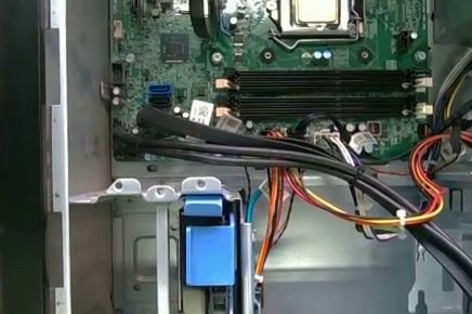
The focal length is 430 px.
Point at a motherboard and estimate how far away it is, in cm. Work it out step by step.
Position in the image: (261, 21)
Opposite edges: (113, 34), (428, 34)
Size in pixels = 428 - 113 = 315 px
Actual size ≈ 24.3 cm
Distance = focal length × actual size / size in pixels = 430 × 24.3 / 315 = 33.2 cm
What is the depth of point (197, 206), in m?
0.185
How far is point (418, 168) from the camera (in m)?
0.299
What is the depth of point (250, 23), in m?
0.329
